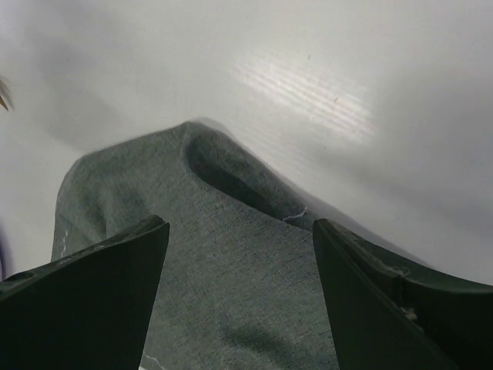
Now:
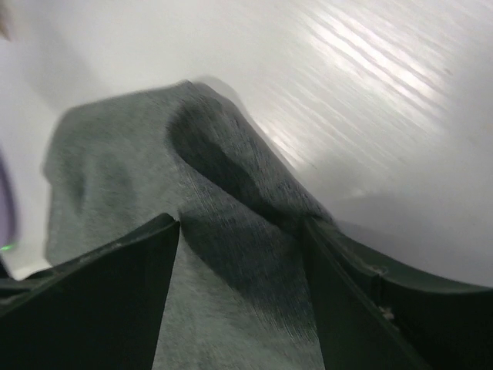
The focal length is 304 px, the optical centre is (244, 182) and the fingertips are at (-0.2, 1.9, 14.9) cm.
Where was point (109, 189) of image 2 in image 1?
[126, 209]
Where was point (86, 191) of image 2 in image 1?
[105, 215]
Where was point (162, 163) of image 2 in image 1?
[172, 182]
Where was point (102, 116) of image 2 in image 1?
[117, 155]
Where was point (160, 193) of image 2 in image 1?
[170, 204]
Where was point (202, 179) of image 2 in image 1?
[212, 189]
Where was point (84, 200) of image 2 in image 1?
[106, 222]
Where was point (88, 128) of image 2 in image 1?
[105, 166]
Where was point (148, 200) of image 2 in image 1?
[160, 212]
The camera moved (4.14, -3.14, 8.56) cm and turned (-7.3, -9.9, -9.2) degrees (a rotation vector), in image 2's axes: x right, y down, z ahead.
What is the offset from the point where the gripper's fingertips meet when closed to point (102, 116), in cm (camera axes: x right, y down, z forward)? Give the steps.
Match in image 1: (117, 155)
Lens distortion: small
Without the rotation = (117, 155) rotated by (7.3, 9.9, 9.2) degrees = (181, 102)
Parallax in x = 181 - 102 = 79 px
Pixels from centre = 181 - 244 = -63 px
Depth = (focal length * move right - pixels from centre * move ahead) / parallax = (304 * 4.14 - (-63) * 8.56) / 79 = (1258.56 - (-539.28)) / 79 = 1797.84 / 79 = 22.8 cm
Right of the camera: about -10.8 cm
Down from the camera: about -5.0 cm
From the fingertips = (right, down, depth) - fingertips = (-10.8, -5.0, 22.8) - (-0.2, 1.9, 14.9) = (-10.6, -6.9, 7.9) cm
Between the fingers? no
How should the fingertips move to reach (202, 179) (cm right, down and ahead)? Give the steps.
Match in image 1: (212, 189)
Lens distortion: small
Without the rotation = (212, 189) rotated by (7.3, 9.9, 9.2) degrees = (267, 149)
Parallax in x = 267 - 202 = 65 px
Pixels from centre = 267 - 244 = 23 px
Depth = (focal length * move right - pixels from centre * move ahead) / parallax = (304 * 4.14 - 23 * 8.56) / 65 = (1258.56 - 196.88) / 65 = 1061.68 / 65 = 16.3 cm
Right of the camera = (x - centre x) * depth / focal length = (202 - 244) * 16.3 / 304 = -2.3 cm
Down from the camera = (y - centre y) * depth / focal length = (179 - 182) * 16.3 / 304 = -0.2 cm
From the fingertips = (right, down, depth) - fingertips = (-2.3, -0.2, 16.3) - (-0.2, 1.9, 14.9) = (-2.1, -2.1, 1.4) cm
Between the fingers? no
